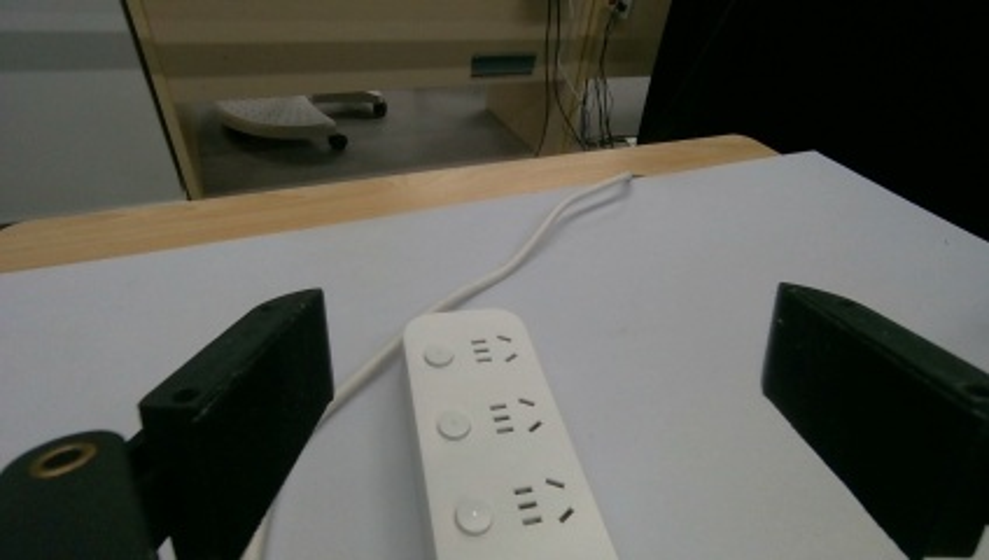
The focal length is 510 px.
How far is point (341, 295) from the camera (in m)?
0.328
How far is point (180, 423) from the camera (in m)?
0.061
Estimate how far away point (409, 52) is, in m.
1.372
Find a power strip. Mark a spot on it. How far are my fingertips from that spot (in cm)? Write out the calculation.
Where the fingertips would meet: at (538, 313), depth ≈ 11.4 cm
Power strip: at (509, 502), depth ≈ 20.3 cm
Forward = object depth − fingertip depth = 20.3 − 11.4 = 8.9 cm
Right of the fingertips ≈ -0.4 cm
Down from the fingertips ≈ 8.2 cm
Total distance = √(forward² + right² + down²) = √(8.9² + (-0.4)² + 8.2²) = 12.1 cm
